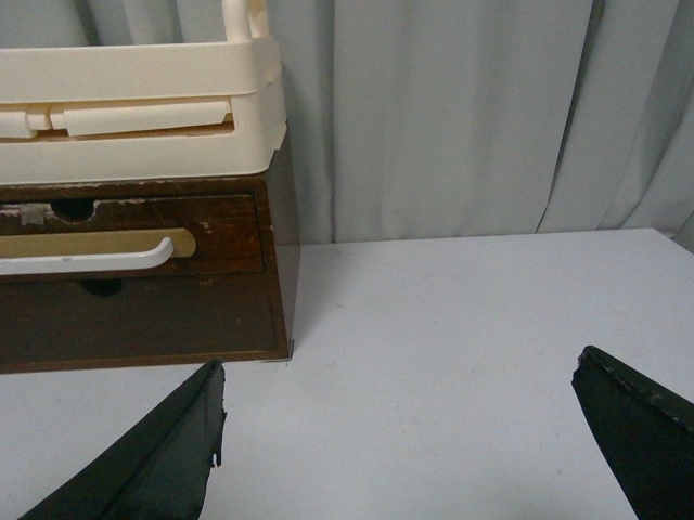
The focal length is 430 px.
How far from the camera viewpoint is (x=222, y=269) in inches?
16.43

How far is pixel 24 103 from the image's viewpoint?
336 mm

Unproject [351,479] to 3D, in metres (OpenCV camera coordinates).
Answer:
(0.004, 0.183, 0.366)

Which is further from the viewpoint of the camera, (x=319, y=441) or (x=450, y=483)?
(x=319, y=441)

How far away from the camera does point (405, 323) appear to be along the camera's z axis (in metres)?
0.546

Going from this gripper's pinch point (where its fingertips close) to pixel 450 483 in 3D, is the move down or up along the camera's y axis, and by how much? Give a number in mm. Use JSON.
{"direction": "down", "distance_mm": 161}

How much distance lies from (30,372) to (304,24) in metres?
0.522

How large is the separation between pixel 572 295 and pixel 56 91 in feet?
2.009

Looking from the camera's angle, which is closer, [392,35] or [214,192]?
[214,192]

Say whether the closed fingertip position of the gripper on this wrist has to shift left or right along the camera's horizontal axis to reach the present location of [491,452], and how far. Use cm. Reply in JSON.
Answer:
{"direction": "right", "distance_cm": 12.1}

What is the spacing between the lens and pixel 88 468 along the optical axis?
68 mm

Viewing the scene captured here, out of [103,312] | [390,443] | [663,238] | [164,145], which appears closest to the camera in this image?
[164,145]

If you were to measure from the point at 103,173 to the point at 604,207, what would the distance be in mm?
708

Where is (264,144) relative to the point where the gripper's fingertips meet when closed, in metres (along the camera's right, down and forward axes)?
(-0.080, -0.127, 0.274)

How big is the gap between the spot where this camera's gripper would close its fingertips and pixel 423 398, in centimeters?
36.6

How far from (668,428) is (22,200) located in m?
0.457

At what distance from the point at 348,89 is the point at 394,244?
0.854ft

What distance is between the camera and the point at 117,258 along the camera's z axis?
372mm

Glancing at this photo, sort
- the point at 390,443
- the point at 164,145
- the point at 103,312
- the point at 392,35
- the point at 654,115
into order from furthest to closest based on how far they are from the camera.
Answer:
the point at 654,115, the point at 392,35, the point at 103,312, the point at 390,443, the point at 164,145

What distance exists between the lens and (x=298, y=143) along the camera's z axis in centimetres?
62.6

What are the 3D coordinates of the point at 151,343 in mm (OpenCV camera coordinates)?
(-212, 85, 465)

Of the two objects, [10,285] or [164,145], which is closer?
[164,145]

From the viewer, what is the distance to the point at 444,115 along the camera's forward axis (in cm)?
60.0

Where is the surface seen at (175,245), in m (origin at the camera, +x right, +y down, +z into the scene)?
(-0.159, -0.018, 0.399)

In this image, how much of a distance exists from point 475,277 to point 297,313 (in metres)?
0.262

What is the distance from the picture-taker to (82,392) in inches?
17.91

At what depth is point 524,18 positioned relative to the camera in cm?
53.0
